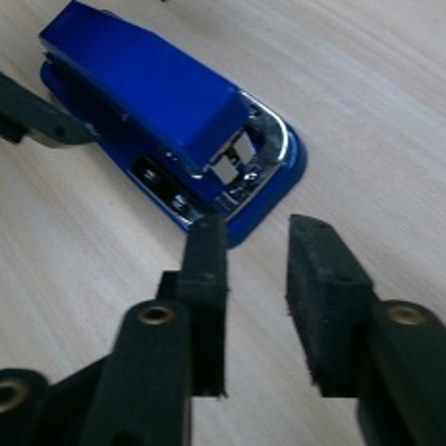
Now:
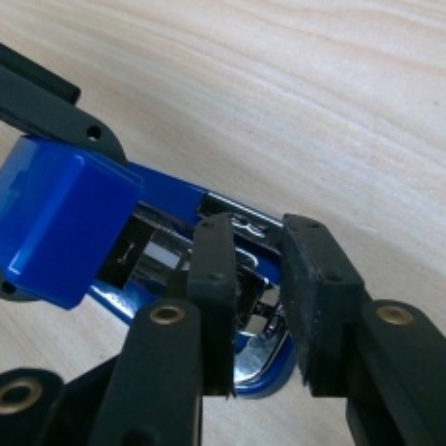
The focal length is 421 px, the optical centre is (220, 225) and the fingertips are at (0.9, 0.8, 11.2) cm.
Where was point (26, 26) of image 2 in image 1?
out of view
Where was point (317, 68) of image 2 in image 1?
out of view
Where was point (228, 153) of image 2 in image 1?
[247, 46]
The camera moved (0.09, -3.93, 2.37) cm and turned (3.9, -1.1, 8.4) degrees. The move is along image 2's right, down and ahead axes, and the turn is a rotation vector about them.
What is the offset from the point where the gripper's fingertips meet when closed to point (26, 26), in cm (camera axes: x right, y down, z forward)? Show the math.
Match in image 1: out of view, so can't triangulate
Estimated depth ≈ 23.6 cm
Right of the camera ≈ -11.0 cm
Down from the camera ≈ -11.3 cm
Offset = (right, down, depth) - fingertips = (-11.0, -11.3, 23.6) - (0.9, 0.8, 11.2) = (-11.9, -12.1, 12.4) cm
Between the fingers? no
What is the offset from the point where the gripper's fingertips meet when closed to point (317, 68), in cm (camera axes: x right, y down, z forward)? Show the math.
Match in image 1: out of view, so can't triangulate
Estimated depth ≈ 16.6 cm
Right of the camera = (x - centre x) · depth / focal length = (317 - 220) · 16.6 / 421 = 3.8 cm
Down from the camera = (y - centre y) · depth / focal length = (68 - 225) · 16.6 / 421 = -6.2 cm
Offset = (right, down, depth) - fingertips = (3.8, -6.2, 16.6) - (0.9, 0.8, 11.2) = (2.9, -7.0, 5.4) cm
Between the fingers? no
